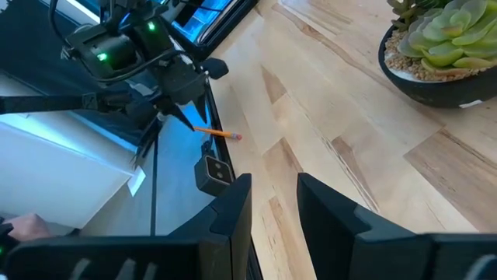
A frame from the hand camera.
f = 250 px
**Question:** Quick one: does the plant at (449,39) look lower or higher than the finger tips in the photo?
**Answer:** higher

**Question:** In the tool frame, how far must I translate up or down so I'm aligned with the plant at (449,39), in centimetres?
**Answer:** up 6.1 centimetres

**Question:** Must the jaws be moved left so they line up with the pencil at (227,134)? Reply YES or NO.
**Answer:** YES

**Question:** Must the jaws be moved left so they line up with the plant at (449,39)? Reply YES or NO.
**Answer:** NO

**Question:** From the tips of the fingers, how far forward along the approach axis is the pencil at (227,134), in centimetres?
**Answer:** 30.7 centimetres

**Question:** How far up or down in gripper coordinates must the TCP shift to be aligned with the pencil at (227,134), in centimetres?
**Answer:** down 8.5 centimetres

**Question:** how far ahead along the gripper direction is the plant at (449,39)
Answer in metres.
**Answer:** 0.084 metres

